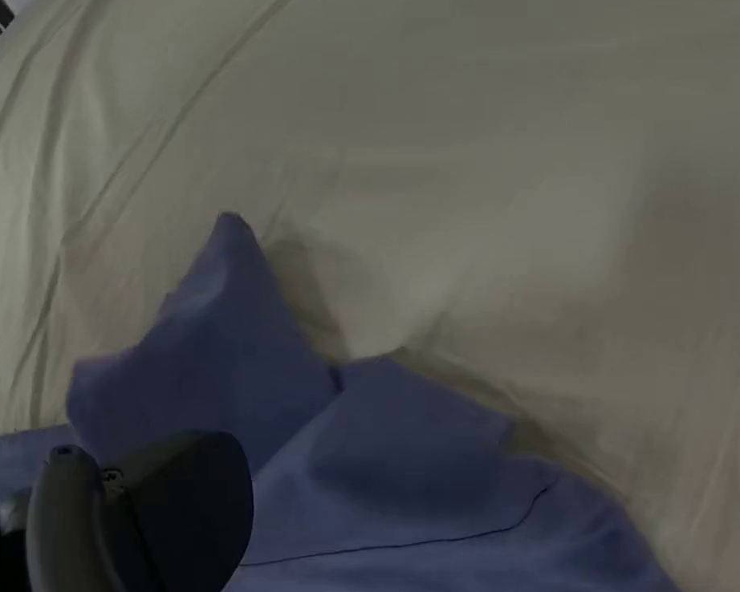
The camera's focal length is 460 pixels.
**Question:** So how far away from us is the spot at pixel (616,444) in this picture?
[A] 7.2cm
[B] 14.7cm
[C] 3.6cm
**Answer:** [B]

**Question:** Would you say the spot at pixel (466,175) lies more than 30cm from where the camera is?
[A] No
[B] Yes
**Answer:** [A]

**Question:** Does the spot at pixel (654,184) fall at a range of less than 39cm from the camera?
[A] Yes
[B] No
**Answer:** [A]

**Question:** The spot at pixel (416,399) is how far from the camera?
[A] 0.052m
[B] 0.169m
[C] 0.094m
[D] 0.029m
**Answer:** [B]

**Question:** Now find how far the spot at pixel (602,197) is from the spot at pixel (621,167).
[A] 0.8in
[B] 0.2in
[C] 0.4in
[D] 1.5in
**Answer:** [A]

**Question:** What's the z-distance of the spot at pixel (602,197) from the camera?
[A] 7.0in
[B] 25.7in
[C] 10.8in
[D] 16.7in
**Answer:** [A]

